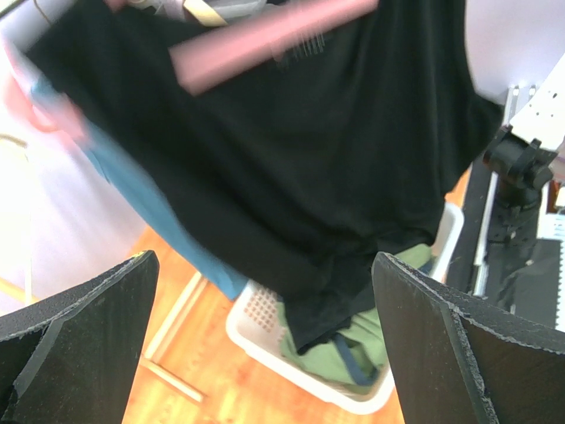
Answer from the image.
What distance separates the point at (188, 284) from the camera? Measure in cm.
77.9 cm
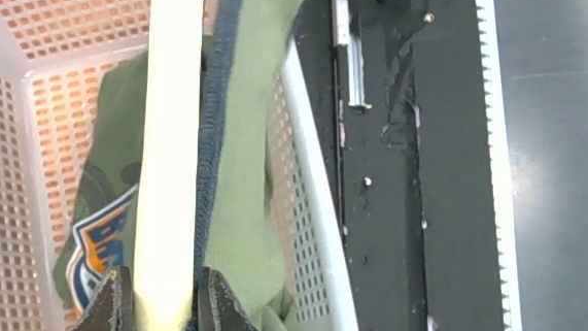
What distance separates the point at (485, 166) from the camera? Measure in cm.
56.5 cm
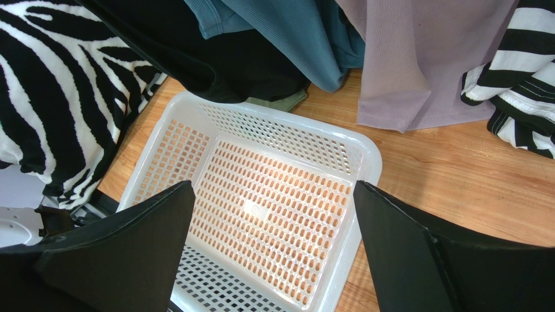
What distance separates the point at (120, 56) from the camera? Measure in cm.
55.7 cm
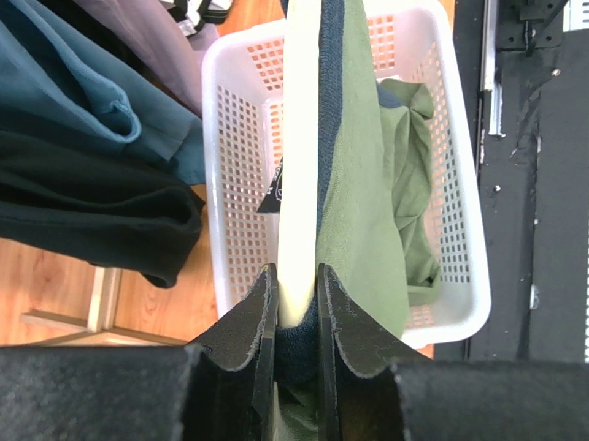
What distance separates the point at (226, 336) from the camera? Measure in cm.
8.1 cm
